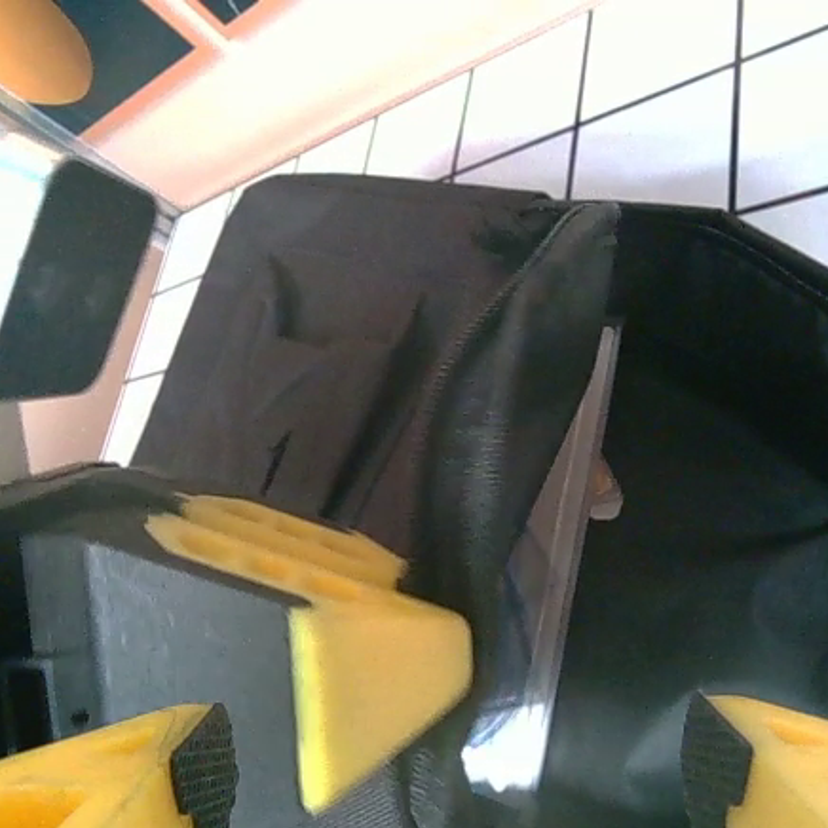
[request] can u tell if the black bag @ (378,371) is left or right of gripper
[reply] left
[request] Along the gripper's pointing direction, how far is the fingertip plane from the black bag in mm?
[reply] 253 mm
